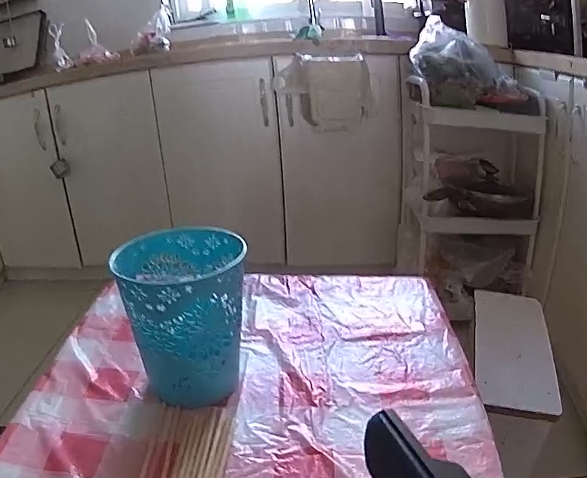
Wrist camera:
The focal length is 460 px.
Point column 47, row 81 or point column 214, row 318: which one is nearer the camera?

point column 214, row 318

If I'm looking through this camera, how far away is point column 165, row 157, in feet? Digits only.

4.6

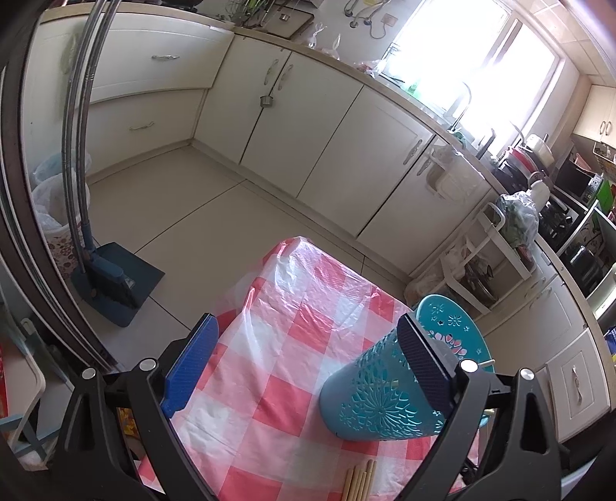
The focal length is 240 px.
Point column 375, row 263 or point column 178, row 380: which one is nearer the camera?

point column 178, row 380

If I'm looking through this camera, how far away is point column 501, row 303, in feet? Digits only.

2.8

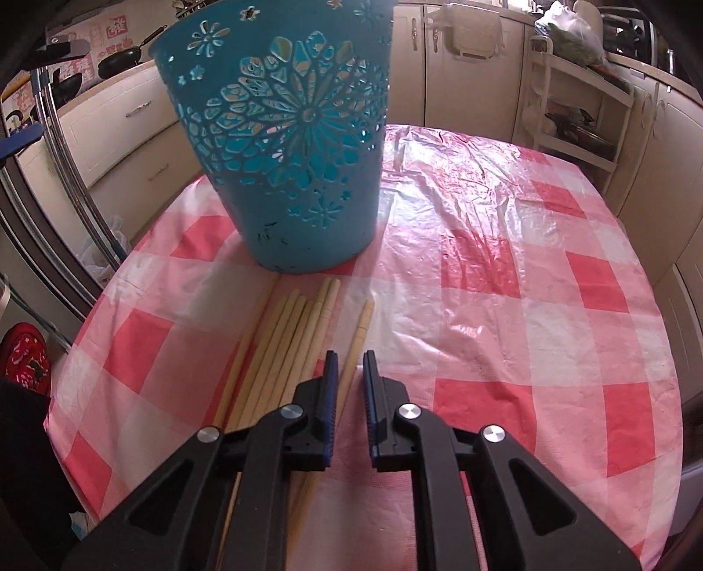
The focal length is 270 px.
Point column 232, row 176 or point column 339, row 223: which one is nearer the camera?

point column 232, row 176

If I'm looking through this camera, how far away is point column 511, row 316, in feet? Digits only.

0.4

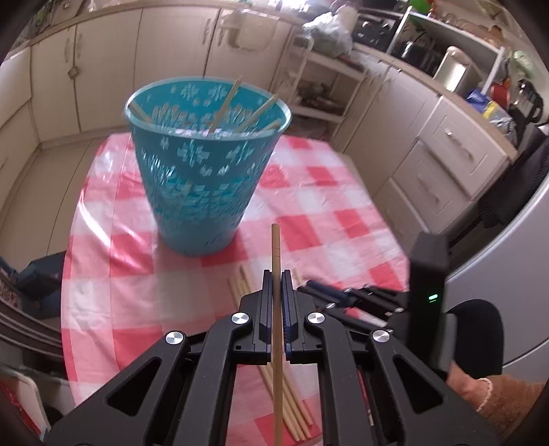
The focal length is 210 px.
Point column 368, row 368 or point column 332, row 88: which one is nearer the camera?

point column 368, row 368

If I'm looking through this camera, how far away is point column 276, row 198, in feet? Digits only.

1.1

